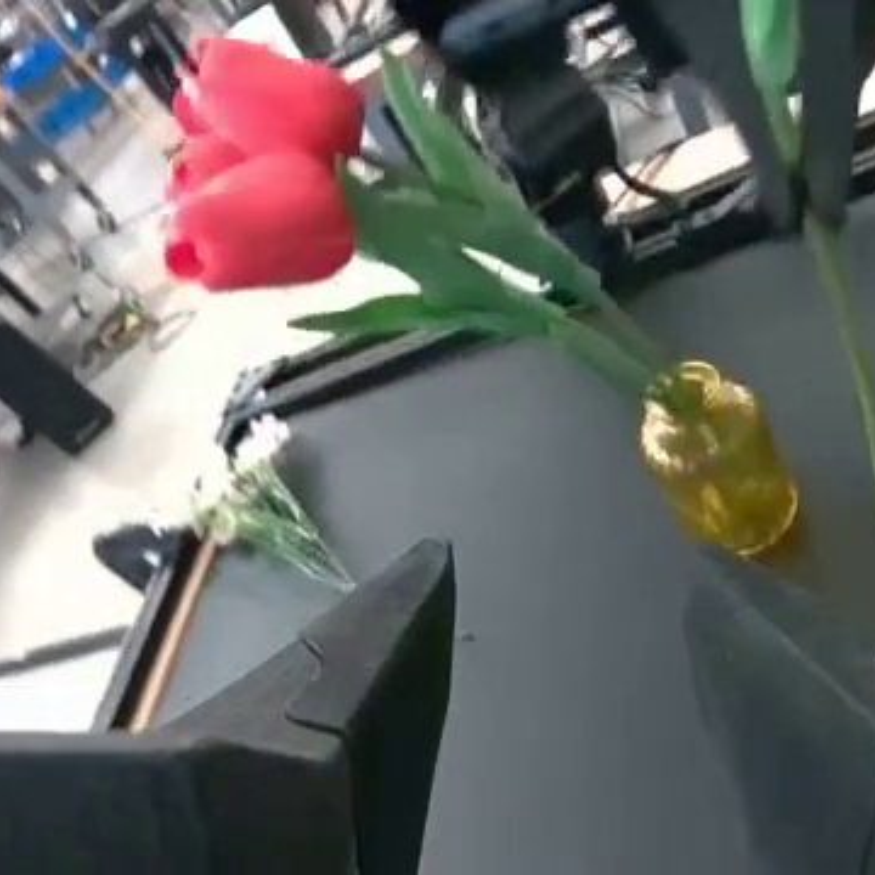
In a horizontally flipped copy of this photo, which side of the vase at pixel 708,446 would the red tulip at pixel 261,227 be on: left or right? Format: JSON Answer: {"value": "right"}
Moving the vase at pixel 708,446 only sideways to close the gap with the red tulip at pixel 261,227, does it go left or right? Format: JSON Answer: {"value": "left"}
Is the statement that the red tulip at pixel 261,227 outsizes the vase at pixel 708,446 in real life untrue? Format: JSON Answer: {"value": "yes"}
